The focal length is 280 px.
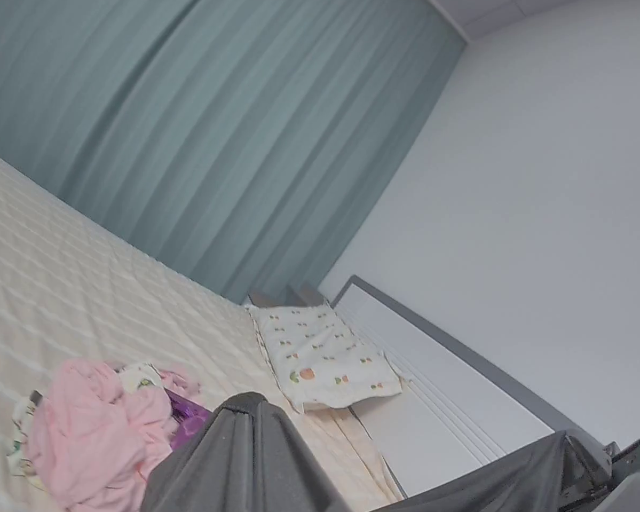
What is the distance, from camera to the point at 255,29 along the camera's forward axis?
1.303 metres

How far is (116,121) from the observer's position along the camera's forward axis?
44.47 inches

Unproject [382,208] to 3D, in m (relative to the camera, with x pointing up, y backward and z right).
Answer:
(0.286, -1.706, 0.387)

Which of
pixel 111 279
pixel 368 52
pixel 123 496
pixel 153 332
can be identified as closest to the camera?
pixel 123 496

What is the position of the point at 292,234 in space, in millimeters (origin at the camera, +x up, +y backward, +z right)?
(131, -1695, -167)

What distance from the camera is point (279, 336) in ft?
3.521

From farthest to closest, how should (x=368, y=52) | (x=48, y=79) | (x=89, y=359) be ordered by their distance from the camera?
(x=368, y=52), (x=48, y=79), (x=89, y=359)

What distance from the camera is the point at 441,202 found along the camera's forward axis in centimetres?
131.6

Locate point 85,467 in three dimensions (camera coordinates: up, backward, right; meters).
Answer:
(-0.238, -0.182, -0.242)

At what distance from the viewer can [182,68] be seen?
3.956ft

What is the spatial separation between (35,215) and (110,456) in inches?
36.09

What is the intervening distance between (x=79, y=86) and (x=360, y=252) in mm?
1868

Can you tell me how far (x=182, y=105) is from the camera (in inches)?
49.49

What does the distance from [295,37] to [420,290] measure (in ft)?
5.031

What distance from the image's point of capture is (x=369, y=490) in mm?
606

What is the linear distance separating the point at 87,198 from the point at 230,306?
3.337 feet

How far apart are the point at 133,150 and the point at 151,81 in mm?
402

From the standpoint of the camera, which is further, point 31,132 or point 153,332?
point 31,132

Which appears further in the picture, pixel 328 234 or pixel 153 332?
pixel 328 234

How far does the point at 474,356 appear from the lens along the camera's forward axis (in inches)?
30.66

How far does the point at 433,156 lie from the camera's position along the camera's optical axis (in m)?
1.556

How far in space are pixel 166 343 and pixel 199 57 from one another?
4.851 ft

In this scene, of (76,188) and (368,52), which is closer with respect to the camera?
(76,188)
